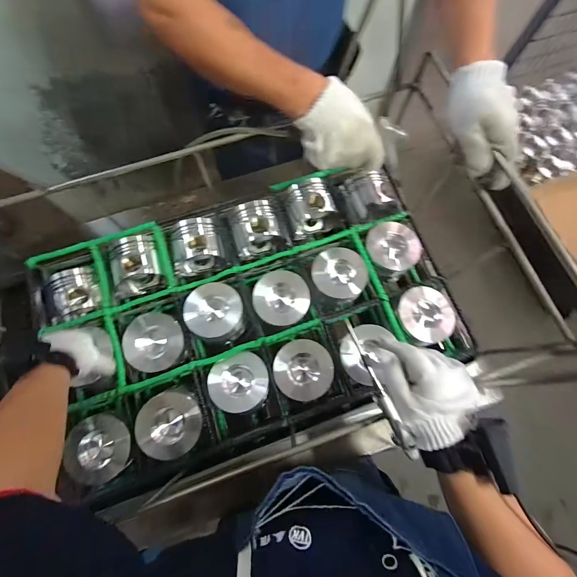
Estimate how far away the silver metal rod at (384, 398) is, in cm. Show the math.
Opposite edges: (344, 320), (417, 459)
True size ≈ 18.7 cm
Apparent size = √((417 − 344)² + (459 − 320)²) = 157 px
Focal length ≈ 300 px
Distance = focal length × true size / apparent size = 300 × 18.7 / 157 = 35.7 cm
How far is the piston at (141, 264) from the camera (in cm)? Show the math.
Opposite edges: (125, 236), (142, 296)
True size ≈ 13.2 cm
Apparent size = √((142 − 125)² + (296 − 236)²) = 62 px
Distance = focal length × true size / apparent size = 300 × 13.2 / 62 = 63.9 cm
